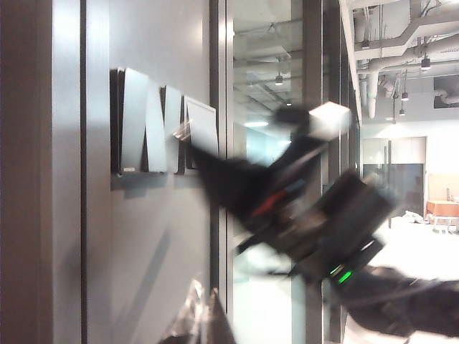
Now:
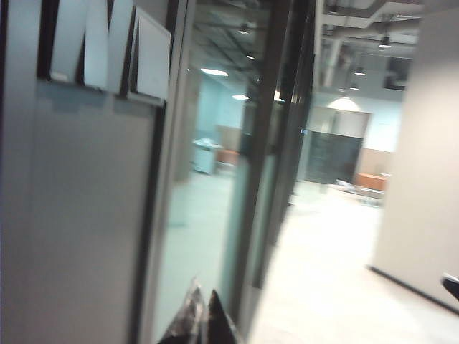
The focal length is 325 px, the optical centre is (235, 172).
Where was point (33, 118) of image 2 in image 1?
[110, 209]
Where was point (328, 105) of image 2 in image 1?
[379, 136]
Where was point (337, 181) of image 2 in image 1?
[404, 213]
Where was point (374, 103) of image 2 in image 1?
[428, 125]
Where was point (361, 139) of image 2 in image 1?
[423, 164]
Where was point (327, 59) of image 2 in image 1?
[368, 91]
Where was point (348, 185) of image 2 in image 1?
[417, 216]
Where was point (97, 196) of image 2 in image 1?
[166, 268]
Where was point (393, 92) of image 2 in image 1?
[446, 111]
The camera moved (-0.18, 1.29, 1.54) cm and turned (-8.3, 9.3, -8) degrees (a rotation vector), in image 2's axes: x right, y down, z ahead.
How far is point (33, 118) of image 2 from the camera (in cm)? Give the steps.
Same point in image 1: (110, 209)
Lens distortion: small
Corrected for the turn = (110, 209) rotated by (8.3, -9.3, 8) degrees = (44, 140)
Parallax in y = 140 - 118 = 22 px
Pixels from centre = 140 - 172 = -32 px
Depth = (focal length * move down - pixels from centre * move ahead) / parallax = (325 * 1.29 - (-32) * 1.54) / 22 = (419.25 - (-49.28)) / 22 = 468.53 / 22 = 21.3 cm
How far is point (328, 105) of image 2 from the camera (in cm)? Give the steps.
Same point in image 1: (379, 136)
Lens distortion: small
Corrected for the turn = (379, 136) rotated by (8.3, -9.3, 8) degrees = (329, 107)
Parallax in y = 107 - 105 = 2 px, too small to triangulate
Depth by eye: about 398.2 cm
